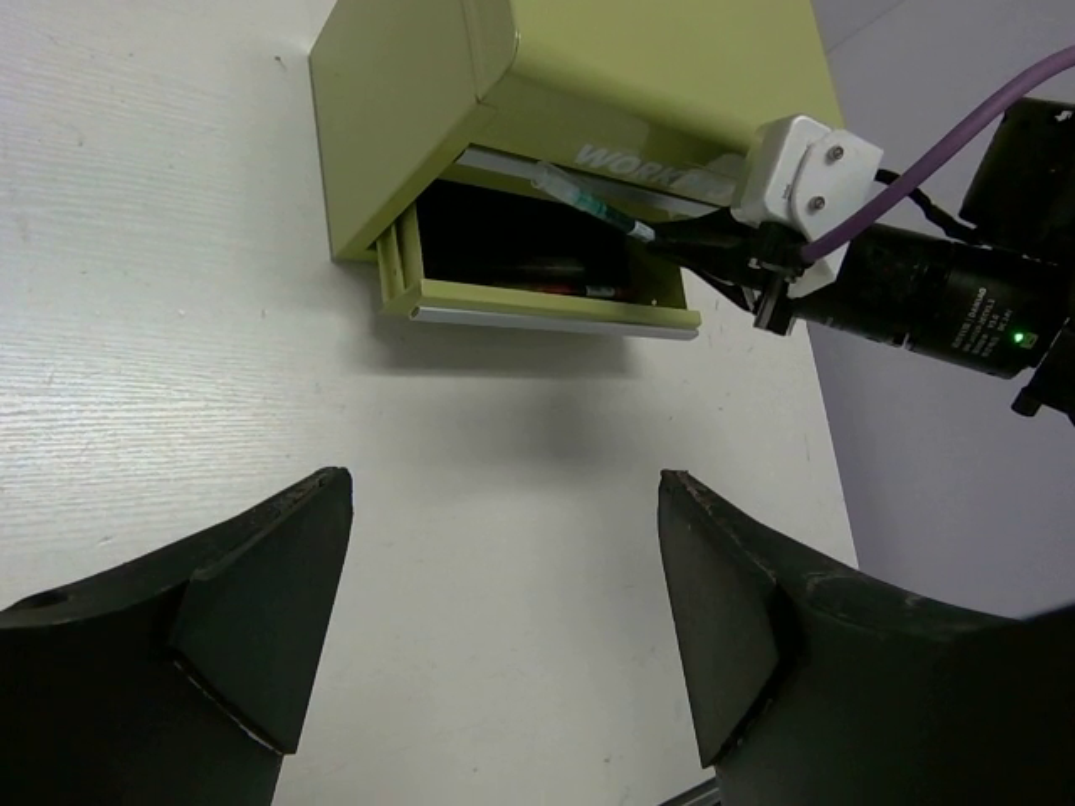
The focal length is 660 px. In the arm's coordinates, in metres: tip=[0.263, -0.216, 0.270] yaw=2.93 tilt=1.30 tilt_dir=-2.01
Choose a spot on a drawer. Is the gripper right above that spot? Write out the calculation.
Drawer: pixel (442, 251)
Spot straight below the gripper: (210, 568)
Error right in the image ≈ 0.104 m
Error up in the image ≈ 0.211 m
Image right, in the arm's axes = (cos(yaw), sin(yaw)) = (cos(2.93), sin(2.93)) = (-0.978, 0.210)
Image up, in the arm's axes = (-sin(yaw), cos(yaw)) = (-0.210, -0.978)
Move = error right · image right + error up · image up = 0.104 · (-0.978, 0.210) + 0.211 · (-0.210, -0.978) = (-0.146, -0.185) m
Target = tip + move = (0.263, -0.216) + (-0.146, -0.185) = (0.117, -0.401) m
Length of the move = √((-0.146)² + (-0.185)²) = 0.236 m
Lined up (within 0.02 m)? 0.236 ≥ 0.02, so no
